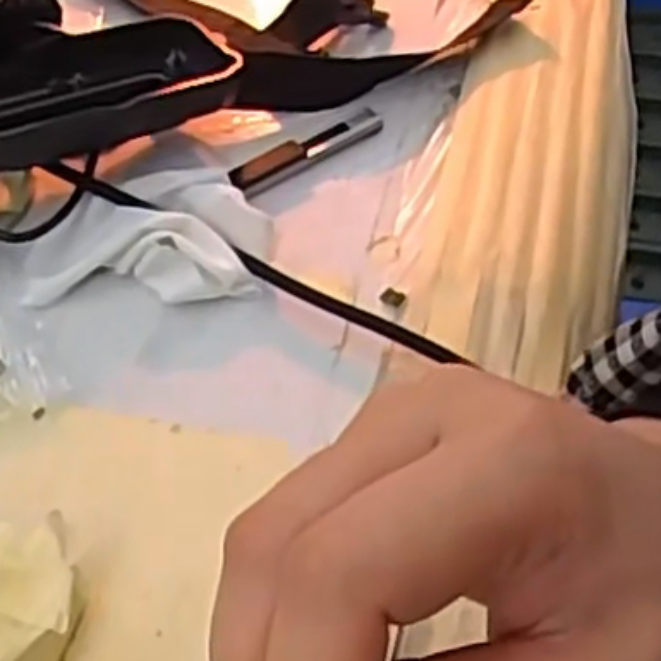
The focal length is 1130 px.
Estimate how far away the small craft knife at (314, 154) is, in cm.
43.3
